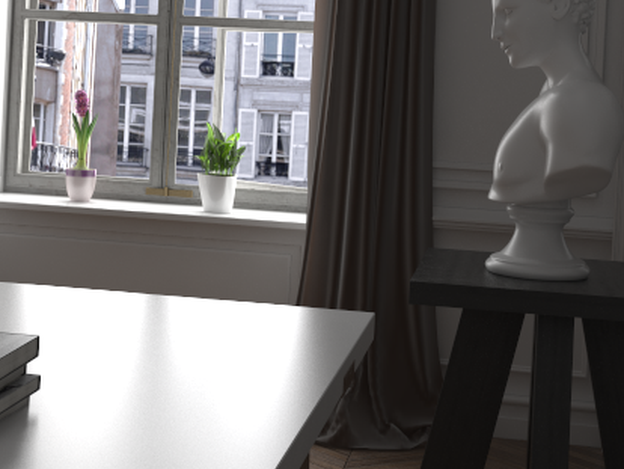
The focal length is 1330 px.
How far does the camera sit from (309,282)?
4923mm

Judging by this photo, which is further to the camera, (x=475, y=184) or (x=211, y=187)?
(x=211, y=187)

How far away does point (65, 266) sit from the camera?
5538 millimetres

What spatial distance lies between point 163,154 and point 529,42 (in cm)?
245

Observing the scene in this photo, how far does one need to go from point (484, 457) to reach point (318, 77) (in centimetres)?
160

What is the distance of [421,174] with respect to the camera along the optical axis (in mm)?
4819

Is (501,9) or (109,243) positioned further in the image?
(109,243)

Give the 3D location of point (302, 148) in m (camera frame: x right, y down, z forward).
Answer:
(-0.06, -0.55, 8.58)

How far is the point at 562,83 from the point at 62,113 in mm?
5515

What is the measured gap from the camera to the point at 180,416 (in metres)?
2.02

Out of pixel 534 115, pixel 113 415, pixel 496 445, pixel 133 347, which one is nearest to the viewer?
pixel 113 415

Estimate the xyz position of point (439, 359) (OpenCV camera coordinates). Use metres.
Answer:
(0.46, 0.44, 4.90)

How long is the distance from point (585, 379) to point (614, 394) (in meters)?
1.14

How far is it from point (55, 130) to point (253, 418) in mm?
6832

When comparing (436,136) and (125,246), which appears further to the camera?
(125,246)

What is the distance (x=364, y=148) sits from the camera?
4838 mm

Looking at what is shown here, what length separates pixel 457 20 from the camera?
4846mm

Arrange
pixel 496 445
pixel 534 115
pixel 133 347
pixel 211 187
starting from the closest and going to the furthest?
pixel 133 347 < pixel 534 115 < pixel 496 445 < pixel 211 187

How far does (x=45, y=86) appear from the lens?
28.2 feet

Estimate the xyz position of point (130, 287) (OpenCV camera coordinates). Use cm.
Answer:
(-75, 21, 550)

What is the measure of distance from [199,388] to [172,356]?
0.78 ft

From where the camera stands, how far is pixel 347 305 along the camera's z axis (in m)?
4.88

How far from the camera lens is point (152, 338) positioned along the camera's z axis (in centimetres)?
259
